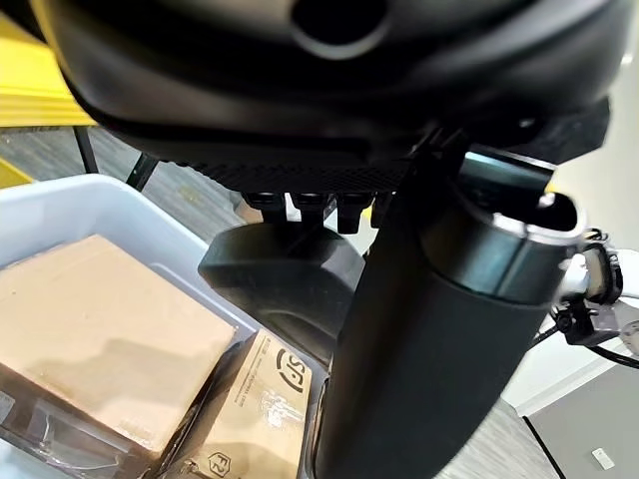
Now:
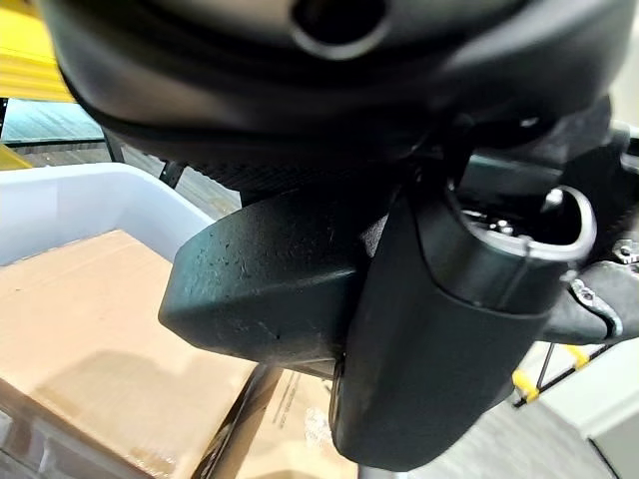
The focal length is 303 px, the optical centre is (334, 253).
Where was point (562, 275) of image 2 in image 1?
on the gripper
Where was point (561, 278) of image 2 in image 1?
on the gripper
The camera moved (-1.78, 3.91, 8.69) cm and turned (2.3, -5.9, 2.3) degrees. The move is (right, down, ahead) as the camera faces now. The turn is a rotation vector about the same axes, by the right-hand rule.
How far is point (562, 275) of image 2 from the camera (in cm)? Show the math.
Same point in image 1: it moves with the camera, so can't triangulate
Estimated depth ~ 5.1 cm
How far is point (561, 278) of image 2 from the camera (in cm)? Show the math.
Same point in image 1: it moves with the camera, so can't triangulate
Estimated depth ~ 5.1 cm
